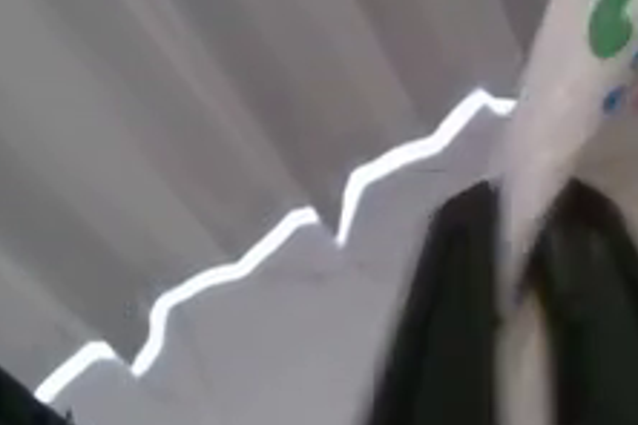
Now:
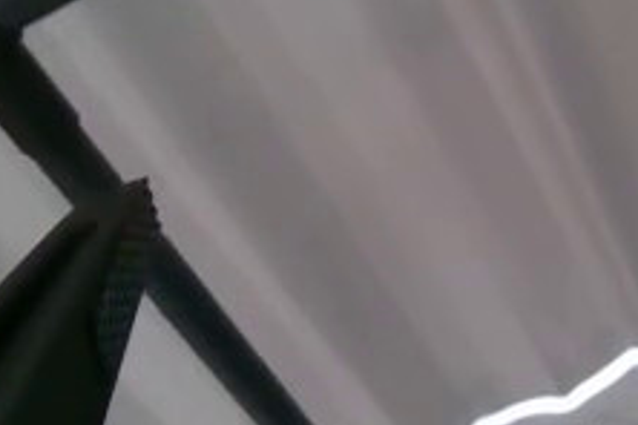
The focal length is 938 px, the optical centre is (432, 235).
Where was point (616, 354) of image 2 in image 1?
[279, 219]
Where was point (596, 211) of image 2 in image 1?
[229, 82]
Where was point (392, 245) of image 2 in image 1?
[33, 132]
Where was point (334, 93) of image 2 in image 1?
out of view
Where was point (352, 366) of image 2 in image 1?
[17, 255]
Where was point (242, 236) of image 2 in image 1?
out of view
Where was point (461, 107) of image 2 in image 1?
out of view
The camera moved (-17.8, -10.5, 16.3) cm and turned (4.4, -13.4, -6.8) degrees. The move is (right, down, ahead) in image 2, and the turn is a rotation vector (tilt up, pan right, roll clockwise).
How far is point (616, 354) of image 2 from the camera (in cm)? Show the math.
Same point in image 1: (279, 219)
Lens distortion: small
Without the rotation = (279, 219) rotated by (-4.4, 13.4, 6.8) degrees = (498, 286)
Parallax in x = 498 − 616 = -118 px
Pixels from centre = 498 − 432 = 66 px
Depth = (focal length × move right − pixels from centre × move ahead) ÷ parallax = (938 × (-17.8) − 66 × 16.3) ÷ (-118) = (-16696.4 − 1075.8) ÷ (-118) = -17772.2 ÷ (-118) = 150.6 cm
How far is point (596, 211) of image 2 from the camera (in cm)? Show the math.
Same point in image 1: (229, 82)
Lens distortion: small
Without the rotation = (229, 82) rotated by (-4.4, 13.4, 6.8) degrees = (467, 148)
Parallax in x = 467 − 596 = -129 px
Pixels from centre = 467 − 432 = 35 px
Depth = (focal length × move right − pixels from centre × move ahead) ÷ parallax = (938 × (-17.8) − 35 × 16.3) ÷ (-129) = (-16696.4 − 570.5) ÷ (-129) = -17266.9 ÷ (-129) = 133.9 cm
